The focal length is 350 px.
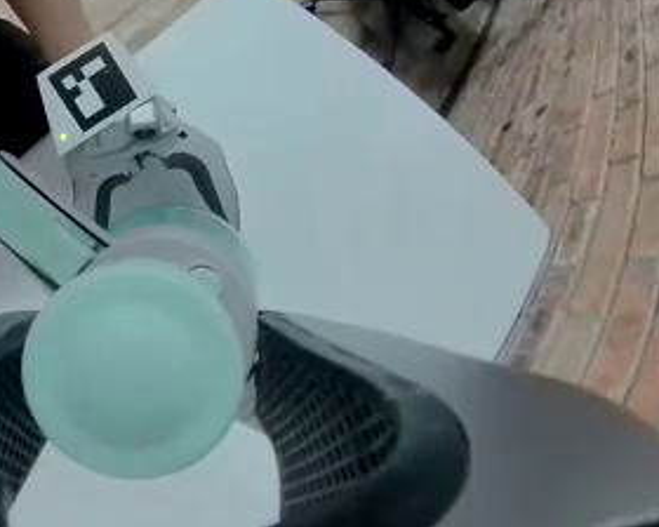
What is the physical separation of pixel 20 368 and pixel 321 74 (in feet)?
1.494

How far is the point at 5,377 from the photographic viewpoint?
5.7cm

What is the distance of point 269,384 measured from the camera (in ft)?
0.337

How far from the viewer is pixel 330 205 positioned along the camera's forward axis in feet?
1.391

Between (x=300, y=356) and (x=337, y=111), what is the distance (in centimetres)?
40.1

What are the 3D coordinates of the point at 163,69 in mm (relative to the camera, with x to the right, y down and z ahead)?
(-185, -229, 350)

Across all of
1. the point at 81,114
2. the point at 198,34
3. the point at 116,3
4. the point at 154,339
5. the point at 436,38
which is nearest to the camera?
the point at 154,339

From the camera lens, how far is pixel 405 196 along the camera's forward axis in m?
0.461

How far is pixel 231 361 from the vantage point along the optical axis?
0.068m

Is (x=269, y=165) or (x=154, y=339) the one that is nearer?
(x=154, y=339)

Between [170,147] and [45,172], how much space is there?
178mm

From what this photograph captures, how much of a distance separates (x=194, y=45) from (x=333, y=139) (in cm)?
21.2

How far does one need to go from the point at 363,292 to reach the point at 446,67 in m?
1.395

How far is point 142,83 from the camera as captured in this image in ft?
0.679

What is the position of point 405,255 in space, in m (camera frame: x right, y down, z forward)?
(0.089, -0.008, 0.458)

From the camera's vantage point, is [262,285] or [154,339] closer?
[154,339]

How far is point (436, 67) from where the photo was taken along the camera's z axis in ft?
4.717

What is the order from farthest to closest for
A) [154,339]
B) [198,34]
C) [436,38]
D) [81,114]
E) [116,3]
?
[436,38]
[116,3]
[198,34]
[81,114]
[154,339]

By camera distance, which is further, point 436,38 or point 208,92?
point 436,38

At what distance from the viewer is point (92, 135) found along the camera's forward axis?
0.203 meters

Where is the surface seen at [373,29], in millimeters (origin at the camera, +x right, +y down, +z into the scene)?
(252, -922, 1345)

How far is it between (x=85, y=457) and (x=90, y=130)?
8.93 inches

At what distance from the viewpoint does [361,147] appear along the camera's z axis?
1.450ft
